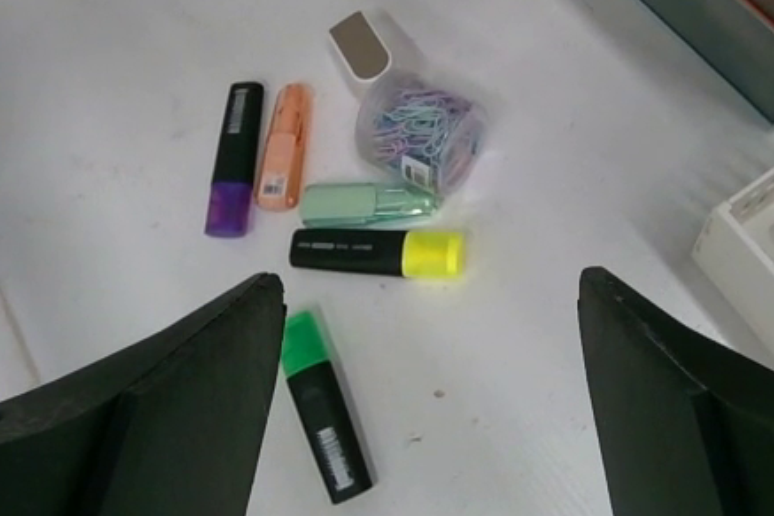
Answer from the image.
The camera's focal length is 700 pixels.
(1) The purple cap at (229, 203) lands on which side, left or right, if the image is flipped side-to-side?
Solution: right
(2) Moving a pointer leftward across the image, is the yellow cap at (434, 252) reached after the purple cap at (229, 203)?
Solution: no
